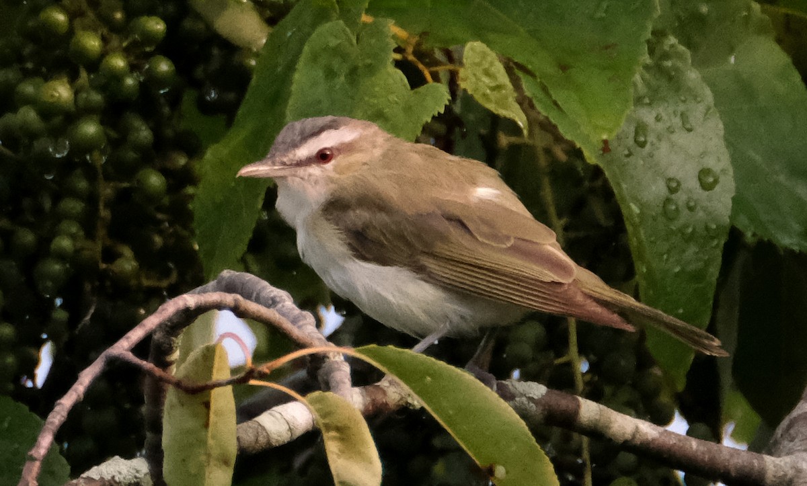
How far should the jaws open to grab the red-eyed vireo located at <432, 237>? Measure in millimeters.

49 millimeters

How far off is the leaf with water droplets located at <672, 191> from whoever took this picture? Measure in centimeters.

35.5 centimeters

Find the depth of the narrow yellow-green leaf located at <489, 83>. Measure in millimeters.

346 millimeters

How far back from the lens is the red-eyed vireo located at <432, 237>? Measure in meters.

0.415 meters

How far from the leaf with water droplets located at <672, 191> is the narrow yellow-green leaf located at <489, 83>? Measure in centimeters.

5.0 centimeters

